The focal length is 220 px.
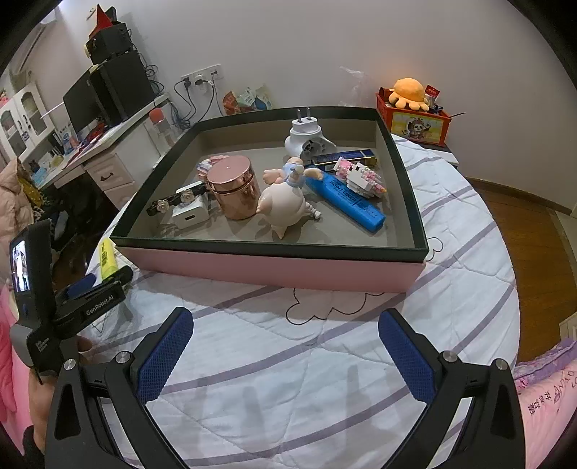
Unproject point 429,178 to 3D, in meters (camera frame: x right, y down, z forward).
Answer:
(0.184, -0.088, 0.229)

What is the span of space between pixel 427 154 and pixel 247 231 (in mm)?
280

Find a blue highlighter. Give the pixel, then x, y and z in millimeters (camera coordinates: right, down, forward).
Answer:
(346, 200), at (60, -46, 207)

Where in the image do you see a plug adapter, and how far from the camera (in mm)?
[308,139], 237 mm

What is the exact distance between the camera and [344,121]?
264 millimetres

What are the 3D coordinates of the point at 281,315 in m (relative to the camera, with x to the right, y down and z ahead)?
(-0.002, 0.054, 0.172)

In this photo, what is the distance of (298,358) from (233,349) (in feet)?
0.171

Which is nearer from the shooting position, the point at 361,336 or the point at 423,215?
the point at 361,336

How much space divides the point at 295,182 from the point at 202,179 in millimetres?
133

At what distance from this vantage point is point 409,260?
129mm

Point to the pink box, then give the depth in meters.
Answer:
[274,268], 0.161 meters

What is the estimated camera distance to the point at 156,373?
0.067 metres

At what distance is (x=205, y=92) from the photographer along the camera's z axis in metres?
0.943

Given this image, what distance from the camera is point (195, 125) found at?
0.298m

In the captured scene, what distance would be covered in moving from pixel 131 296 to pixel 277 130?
0.293 m

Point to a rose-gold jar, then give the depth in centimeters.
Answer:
(234, 187), 19.8 centimeters

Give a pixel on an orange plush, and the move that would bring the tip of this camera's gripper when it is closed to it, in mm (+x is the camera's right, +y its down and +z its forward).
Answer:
(411, 104), offset (532, -636, 550)

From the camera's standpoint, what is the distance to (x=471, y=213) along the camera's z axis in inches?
7.49

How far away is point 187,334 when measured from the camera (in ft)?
0.327

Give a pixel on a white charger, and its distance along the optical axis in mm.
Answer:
[191,213], 226 mm

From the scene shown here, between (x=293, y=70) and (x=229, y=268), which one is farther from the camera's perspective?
(x=293, y=70)

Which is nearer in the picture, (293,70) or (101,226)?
(293,70)

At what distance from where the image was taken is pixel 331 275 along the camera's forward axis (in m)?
0.156
